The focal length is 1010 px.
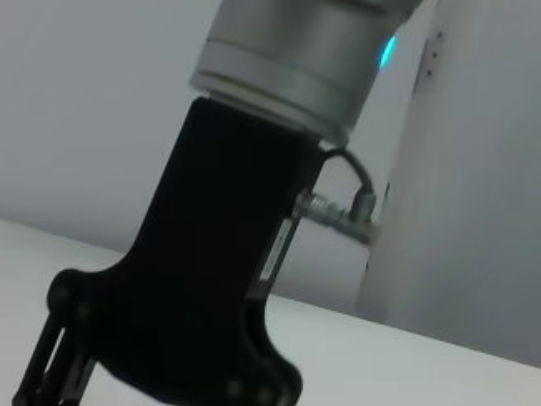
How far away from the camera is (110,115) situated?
815 mm

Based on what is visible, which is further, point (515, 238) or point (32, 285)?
point (515, 238)

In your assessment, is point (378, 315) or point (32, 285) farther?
point (378, 315)

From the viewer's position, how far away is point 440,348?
2.539 feet

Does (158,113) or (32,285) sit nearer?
(32,285)

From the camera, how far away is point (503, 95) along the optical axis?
83.8cm

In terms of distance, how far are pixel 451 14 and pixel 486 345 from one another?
11.04 inches

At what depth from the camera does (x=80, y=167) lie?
82.4 centimetres

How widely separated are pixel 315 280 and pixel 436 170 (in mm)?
134

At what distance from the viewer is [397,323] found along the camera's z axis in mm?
873

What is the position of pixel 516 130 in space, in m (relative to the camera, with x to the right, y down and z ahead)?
(0.197, -0.059, 0.845)

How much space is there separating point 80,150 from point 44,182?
1.64 inches

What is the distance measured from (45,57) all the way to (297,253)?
259 millimetres

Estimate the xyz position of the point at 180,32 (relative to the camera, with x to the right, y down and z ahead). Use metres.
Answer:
(-0.071, -0.136, 0.801)

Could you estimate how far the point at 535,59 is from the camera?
0.833m

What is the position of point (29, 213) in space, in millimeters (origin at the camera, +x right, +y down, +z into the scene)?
(-201, 9, 832)

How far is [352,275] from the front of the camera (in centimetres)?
83.4

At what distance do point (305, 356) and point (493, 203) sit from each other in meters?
0.255

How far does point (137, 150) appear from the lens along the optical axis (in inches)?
32.25

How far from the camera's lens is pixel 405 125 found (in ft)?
2.734

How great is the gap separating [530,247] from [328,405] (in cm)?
32.0
